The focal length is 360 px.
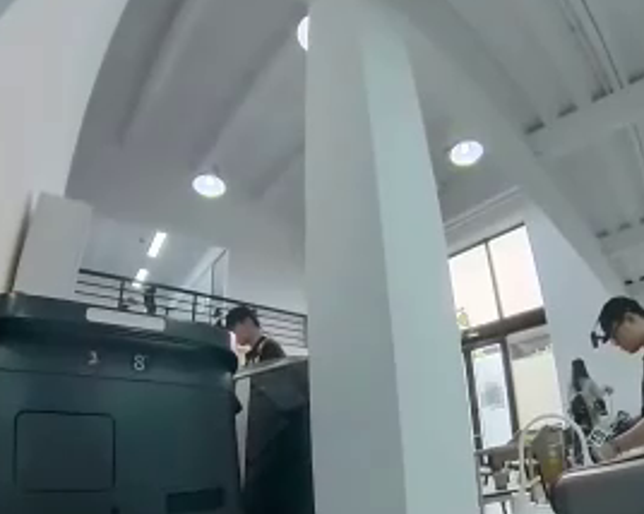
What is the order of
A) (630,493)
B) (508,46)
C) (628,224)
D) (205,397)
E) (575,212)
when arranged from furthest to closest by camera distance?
1. (628,224)
2. (575,212)
3. (508,46)
4. (205,397)
5. (630,493)

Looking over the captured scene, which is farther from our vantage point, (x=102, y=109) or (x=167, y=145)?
(x=167, y=145)

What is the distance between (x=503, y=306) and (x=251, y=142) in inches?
181.87

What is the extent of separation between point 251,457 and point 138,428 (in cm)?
52.1

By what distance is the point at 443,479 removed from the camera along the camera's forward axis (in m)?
0.480

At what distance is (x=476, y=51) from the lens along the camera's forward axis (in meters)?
1.776

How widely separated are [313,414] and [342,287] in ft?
0.840

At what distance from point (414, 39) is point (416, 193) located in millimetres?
1110

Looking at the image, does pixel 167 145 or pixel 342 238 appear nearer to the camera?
pixel 342 238

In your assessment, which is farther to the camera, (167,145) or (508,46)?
(167,145)

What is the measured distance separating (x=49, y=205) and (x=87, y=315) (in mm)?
1415

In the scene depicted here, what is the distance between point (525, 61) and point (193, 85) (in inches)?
116.67

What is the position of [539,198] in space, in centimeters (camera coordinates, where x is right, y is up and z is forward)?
(157.0, 49.8, 245.1)

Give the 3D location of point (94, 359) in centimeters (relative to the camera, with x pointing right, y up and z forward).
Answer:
(-38.0, -15.1, 54.5)

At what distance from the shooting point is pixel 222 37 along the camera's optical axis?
3.117 m

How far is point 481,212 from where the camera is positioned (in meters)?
5.851

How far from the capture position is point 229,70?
11.304 ft

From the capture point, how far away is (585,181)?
8.557 ft

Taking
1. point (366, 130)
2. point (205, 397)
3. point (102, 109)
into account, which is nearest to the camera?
point (205, 397)

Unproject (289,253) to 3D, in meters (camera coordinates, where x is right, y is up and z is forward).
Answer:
(-0.559, 0.068, 6.379)

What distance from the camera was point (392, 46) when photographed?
1053mm

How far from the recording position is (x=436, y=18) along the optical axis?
5.330 feet

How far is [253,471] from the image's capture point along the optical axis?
36.45 inches
